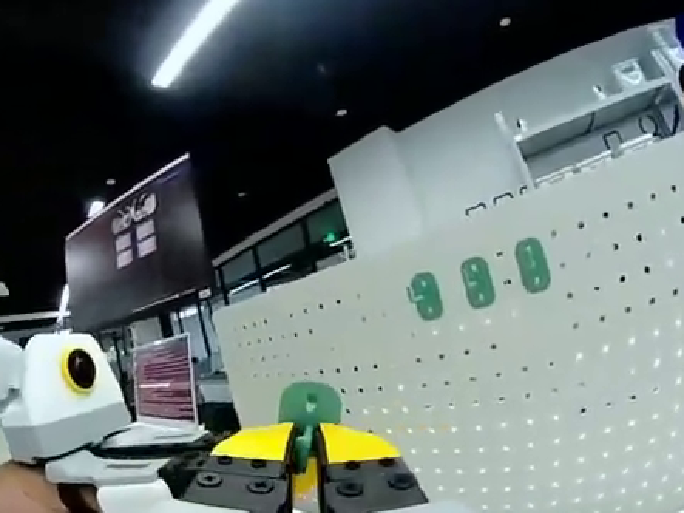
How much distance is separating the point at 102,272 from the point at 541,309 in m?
0.97

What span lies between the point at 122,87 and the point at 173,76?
0.49m

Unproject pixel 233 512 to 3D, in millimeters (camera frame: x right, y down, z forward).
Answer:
(-21, 54, 51)

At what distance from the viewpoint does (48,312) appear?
12.590 feet

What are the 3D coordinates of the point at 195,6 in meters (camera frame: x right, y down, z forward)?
(-0.749, -1.416, 1.289)

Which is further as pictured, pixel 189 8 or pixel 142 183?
pixel 189 8

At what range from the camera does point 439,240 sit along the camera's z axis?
0.29m

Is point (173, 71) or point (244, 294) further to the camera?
point (244, 294)

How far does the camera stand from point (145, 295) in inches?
26.86

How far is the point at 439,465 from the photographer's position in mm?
284

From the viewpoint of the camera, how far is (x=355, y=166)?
10.066ft

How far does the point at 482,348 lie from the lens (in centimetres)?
26.6

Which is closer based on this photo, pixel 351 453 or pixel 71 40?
pixel 351 453

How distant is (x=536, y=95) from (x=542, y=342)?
2.90 meters

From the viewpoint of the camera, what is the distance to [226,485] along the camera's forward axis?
0.197 ft

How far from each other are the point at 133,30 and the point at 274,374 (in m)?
1.98

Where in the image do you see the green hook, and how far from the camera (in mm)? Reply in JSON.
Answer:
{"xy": [309, 410], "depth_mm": 114}

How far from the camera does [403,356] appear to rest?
313mm
